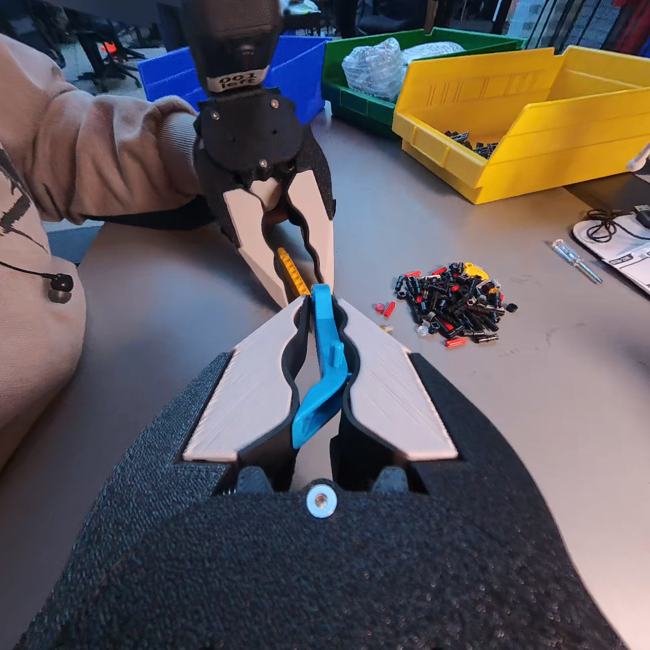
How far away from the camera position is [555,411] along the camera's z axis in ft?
0.585

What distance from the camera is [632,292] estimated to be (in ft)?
0.794

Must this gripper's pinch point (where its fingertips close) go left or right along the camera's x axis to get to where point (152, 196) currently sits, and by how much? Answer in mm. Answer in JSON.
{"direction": "left", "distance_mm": 183}

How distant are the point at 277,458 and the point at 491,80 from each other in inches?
23.18

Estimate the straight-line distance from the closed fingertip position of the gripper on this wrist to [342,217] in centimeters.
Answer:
20.6

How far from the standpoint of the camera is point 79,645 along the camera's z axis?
0.120 ft

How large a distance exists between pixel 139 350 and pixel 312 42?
642 millimetres

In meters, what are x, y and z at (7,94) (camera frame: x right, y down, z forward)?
(-0.276, -0.200, 0.237)

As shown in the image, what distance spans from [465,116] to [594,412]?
0.471 meters

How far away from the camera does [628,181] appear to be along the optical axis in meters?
0.364

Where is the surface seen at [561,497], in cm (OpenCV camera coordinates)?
(13.0, 9.5, 14.9)

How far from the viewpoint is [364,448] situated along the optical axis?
0.071 m

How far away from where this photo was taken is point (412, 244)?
0.290 meters

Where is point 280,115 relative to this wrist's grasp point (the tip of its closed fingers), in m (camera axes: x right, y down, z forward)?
(-0.033, -0.139, 0.047)

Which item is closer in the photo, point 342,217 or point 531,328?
point 531,328

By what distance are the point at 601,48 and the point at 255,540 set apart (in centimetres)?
585.1

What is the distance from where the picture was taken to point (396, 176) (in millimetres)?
385

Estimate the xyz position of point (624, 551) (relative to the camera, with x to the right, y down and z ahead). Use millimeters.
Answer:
(148, 112, 135)

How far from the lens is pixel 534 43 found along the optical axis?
4083 mm

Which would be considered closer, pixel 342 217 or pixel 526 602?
pixel 526 602

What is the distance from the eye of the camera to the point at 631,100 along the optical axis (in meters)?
0.276

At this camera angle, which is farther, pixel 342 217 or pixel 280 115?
pixel 342 217

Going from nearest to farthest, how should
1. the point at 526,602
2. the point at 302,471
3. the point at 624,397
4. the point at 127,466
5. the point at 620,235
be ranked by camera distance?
1. the point at 526,602
2. the point at 127,466
3. the point at 302,471
4. the point at 624,397
5. the point at 620,235

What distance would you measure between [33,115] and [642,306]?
0.569 meters

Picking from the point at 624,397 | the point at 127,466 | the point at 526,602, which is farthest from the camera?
the point at 624,397

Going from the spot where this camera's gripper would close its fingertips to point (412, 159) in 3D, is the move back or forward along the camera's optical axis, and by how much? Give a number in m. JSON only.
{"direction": "forward", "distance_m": 0.267}

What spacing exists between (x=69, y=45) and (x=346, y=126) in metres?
5.630
